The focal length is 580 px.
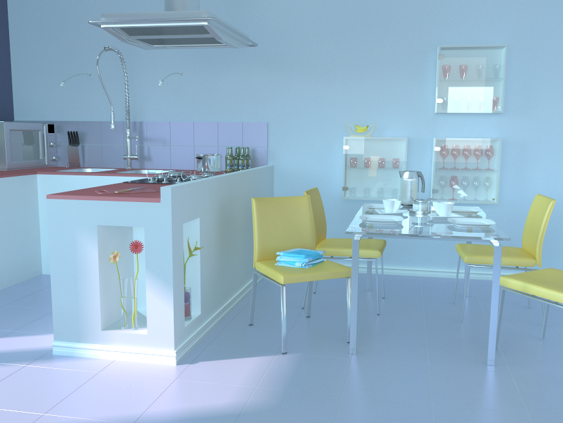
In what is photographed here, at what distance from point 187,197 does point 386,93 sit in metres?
2.05

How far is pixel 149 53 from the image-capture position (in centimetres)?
451

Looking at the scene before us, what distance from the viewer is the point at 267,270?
9.38ft

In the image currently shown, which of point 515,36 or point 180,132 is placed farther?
point 180,132

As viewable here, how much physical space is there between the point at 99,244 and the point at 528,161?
296 centimetres

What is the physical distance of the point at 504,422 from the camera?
2076mm

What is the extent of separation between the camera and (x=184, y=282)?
2.80 m

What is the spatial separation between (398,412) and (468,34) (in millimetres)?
2843

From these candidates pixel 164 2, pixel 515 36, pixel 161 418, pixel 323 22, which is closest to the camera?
pixel 161 418

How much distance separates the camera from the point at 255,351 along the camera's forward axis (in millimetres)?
2763

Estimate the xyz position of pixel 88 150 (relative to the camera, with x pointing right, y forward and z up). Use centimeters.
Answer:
(-156, 471, 49)

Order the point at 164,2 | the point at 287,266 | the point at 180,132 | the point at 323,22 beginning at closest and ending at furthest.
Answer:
the point at 287,266, the point at 164,2, the point at 323,22, the point at 180,132

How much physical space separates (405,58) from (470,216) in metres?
1.44

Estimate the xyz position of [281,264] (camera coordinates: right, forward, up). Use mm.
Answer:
(0, 2912, -266)

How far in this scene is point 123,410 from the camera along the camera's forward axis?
2.17 meters

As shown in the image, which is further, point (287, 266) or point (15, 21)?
point (15, 21)

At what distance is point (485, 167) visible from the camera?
12.9 feet

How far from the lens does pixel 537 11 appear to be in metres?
3.89

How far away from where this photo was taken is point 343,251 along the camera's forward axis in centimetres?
334

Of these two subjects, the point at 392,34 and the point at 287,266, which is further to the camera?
the point at 392,34

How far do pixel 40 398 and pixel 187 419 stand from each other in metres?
0.63

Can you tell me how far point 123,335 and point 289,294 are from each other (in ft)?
4.43

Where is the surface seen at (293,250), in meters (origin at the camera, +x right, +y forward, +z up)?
(0.06, 2.98, -0.20)
